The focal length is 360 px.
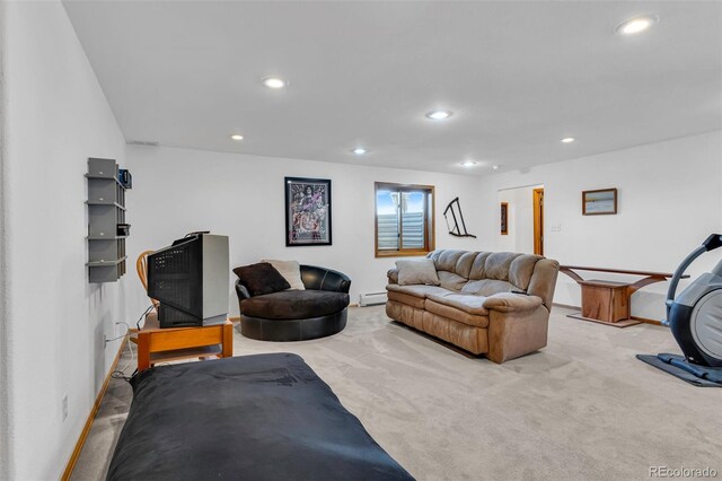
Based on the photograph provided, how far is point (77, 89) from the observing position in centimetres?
208

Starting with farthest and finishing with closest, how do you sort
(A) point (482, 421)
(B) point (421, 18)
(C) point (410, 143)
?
1. (C) point (410, 143)
2. (A) point (482, 421)
3. (B) point (421, 18)

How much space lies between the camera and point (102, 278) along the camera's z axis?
241cm

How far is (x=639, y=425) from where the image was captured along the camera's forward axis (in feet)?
7.38

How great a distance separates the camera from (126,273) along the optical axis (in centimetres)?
436

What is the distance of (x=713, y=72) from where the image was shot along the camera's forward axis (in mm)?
2578

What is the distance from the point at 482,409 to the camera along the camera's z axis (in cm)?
247

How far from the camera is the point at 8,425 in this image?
1.14m

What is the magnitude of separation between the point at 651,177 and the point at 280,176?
16.6 ft

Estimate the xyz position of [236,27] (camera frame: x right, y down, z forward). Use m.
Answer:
(-0.69, -1.17, 1.97)

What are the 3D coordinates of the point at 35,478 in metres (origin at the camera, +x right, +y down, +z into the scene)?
(-1.23, 0.90, 1.35)

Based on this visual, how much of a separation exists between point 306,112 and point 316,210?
7.74ft

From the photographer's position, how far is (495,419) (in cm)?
234

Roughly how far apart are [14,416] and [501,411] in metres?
2.51

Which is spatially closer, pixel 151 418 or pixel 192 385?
pixel 151 418

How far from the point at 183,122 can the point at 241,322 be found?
7.50 feet

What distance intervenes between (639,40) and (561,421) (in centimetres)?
239

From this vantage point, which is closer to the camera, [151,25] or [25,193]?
[25,193]

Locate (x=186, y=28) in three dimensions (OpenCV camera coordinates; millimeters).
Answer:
(-963, -1169, 1979)

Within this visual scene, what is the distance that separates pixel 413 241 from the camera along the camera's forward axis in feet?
21.7

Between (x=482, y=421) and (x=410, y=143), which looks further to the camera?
(x=410, y=143)

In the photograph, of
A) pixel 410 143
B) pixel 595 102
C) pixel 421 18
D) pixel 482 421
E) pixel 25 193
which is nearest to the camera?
pixel 25 193

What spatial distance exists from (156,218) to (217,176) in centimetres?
94
